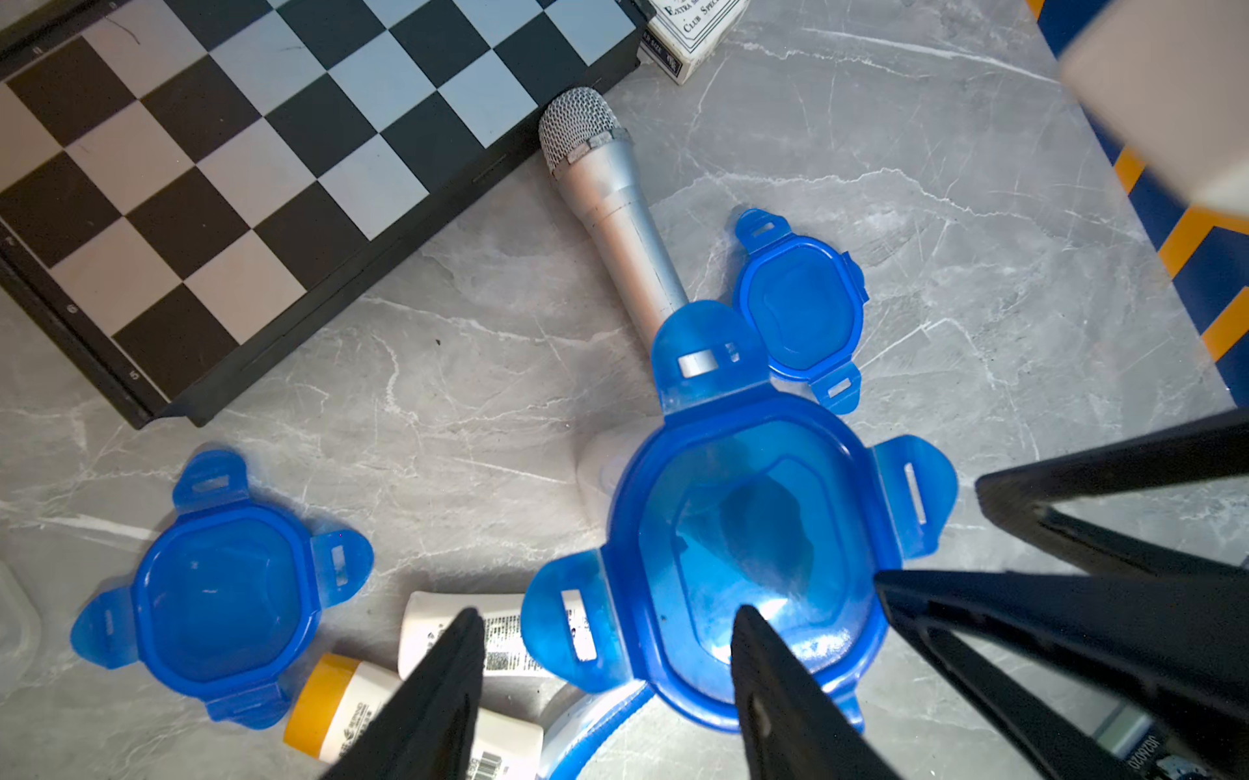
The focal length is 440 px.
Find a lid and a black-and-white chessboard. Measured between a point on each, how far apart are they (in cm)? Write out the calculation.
Lid: at (750, 547), depth ~ 11.7 cm
Black-and-white chessboard: at (235, 168), depth ~ 20.0 cm
Offset in the image plane ~ 24.8 cm
Depth offset = 20.0 - 11.7 = 8.3 cm
Straight-line distance = sqrt(offset in the image plane**2 + depth offset**2) = sqrt(24.8**2 + 8.3**2) = 26.2 cm
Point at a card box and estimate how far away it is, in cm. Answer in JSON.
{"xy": [688, 33], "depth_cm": 26.7}
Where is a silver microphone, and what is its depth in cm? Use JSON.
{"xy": [615, 203], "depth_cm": 23.1}
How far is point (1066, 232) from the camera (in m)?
0.336
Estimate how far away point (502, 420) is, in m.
0.251
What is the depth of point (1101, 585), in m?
0.072
